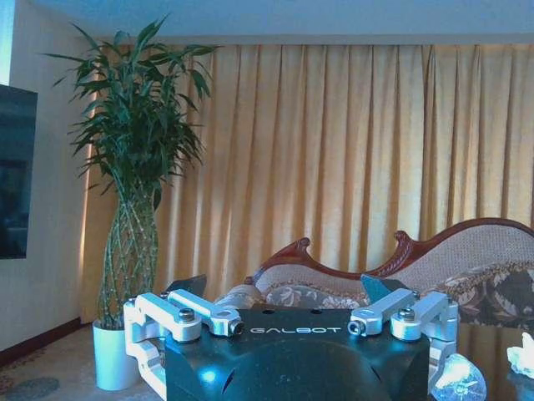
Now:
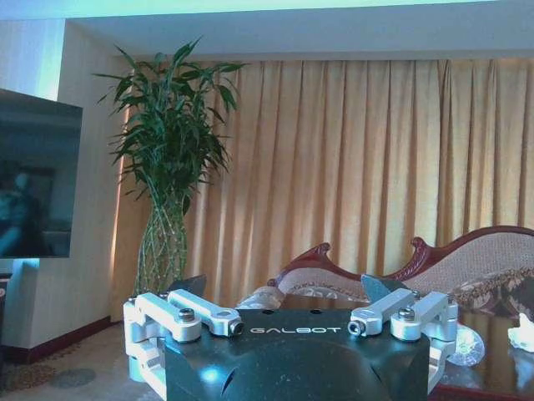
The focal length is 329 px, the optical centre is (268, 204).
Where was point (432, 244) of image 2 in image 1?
[415, 238]
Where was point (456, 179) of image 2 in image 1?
[440, 169]
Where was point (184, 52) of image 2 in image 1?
[150, 32]
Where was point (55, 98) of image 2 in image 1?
[7, 83]
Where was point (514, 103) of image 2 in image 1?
[498, 91]
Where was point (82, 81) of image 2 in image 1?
[38, 64]
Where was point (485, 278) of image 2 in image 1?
[470, 273]
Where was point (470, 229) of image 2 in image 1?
[454, 222]
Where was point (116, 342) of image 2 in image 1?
[85, 347]
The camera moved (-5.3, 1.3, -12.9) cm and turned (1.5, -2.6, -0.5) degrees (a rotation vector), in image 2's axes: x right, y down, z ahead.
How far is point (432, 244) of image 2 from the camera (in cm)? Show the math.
Same point in image 1: (415, 238)
Lens distortion: small
Without the rotation = (415, 238) rotated by (-1.5, 2.6, 0.5) degrees = (433, 249)
Shift in y = 249 - 244 = 5 px, too small to triangulate
Depth by eye: about 238.7 cm
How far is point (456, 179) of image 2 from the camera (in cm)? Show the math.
Same point in image 1: (440, 169)
Lens distortion: small
Without the rotation = (440, 169) rotated by (-1.5, 2.6, 0.5) degrees = (459, 179)
Shift in x = 459 - 456 = 3 px, too small to triangulate
Depth by eye: about 249.4 cm
